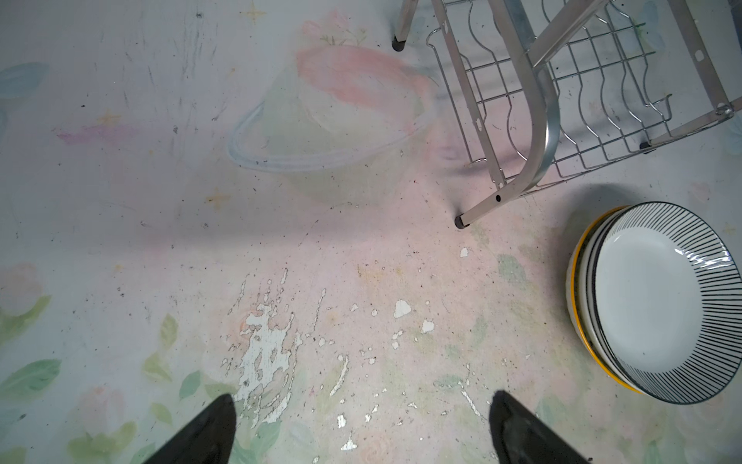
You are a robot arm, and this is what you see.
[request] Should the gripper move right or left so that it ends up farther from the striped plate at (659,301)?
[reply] left
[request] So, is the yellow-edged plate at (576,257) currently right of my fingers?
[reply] yes
